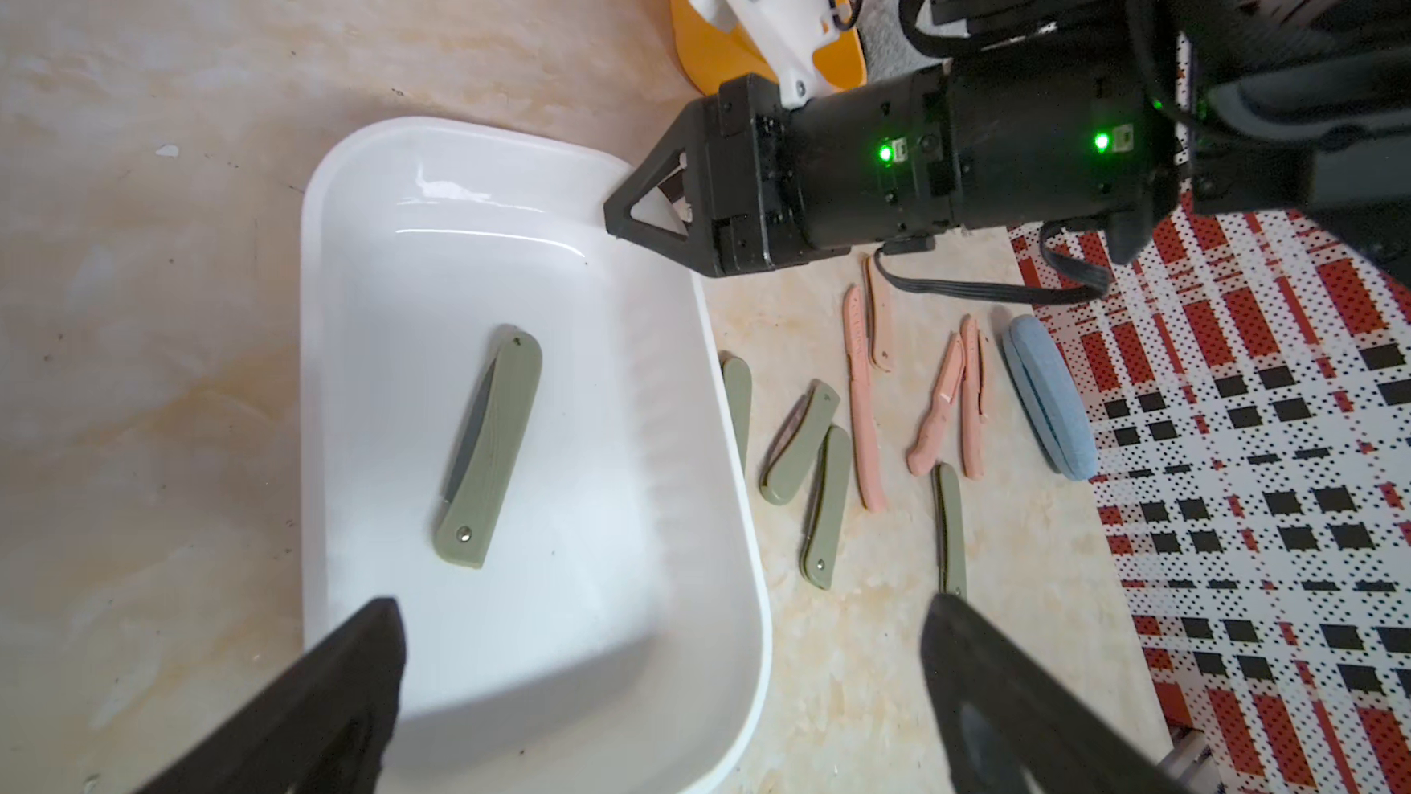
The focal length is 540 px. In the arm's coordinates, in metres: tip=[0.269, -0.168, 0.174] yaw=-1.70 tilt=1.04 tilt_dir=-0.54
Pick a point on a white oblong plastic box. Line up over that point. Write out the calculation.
White oblong plastic box: at (585, 682)
Going straight down, the gripper lands at: (432, 608)
Error right in the image ≈ 0.070 m
Error up in the image ≈ -0.028 m
Image right, in the arm's axes = (cos(yaw), sin(yaw)) = (cos(-1.70), sin(-1.70)) = (-0.129, -0.992)
Image up, in the arm's axes = (-sin(yaw), cos(yaw)) = (0.992, -0.129)
Move = error right · image right + error up · image up = 0.070 · (-0.129, -0.992) + (-0.028) · (0.992, -0.129) = (-0.037, -0.066) m
New position = tip + move = (0.269, -0.168) + (-0.037, -0.066) = (0.232, -0.234) m
Distance to move = √((-0.037)² + (-0.066)²) = 0.076 m
Lined up already (within 0.02 m)? 0.076 ≥ 0.02, so no
